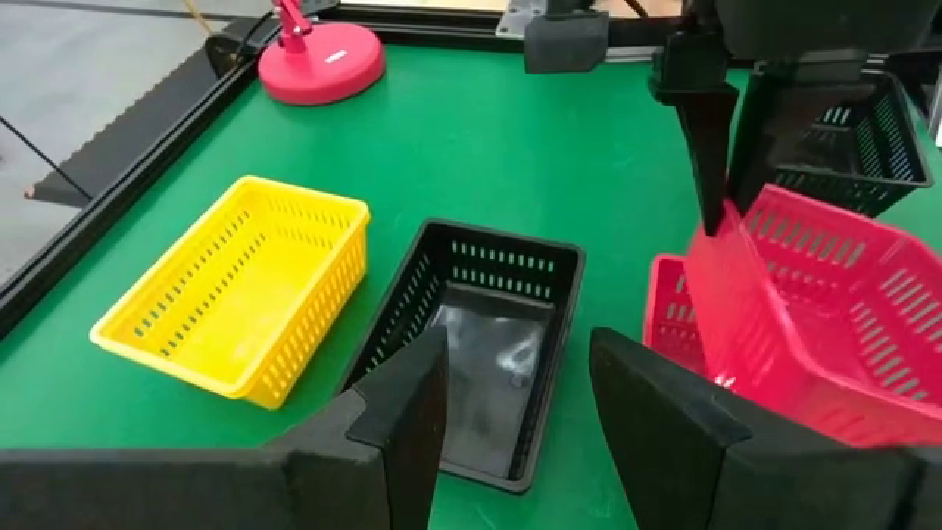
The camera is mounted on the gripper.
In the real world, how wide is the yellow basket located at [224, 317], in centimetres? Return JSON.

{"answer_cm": 11.5}

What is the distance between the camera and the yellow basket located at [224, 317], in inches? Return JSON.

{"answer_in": 13.6}

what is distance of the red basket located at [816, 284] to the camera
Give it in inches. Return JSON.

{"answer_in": 10.3}

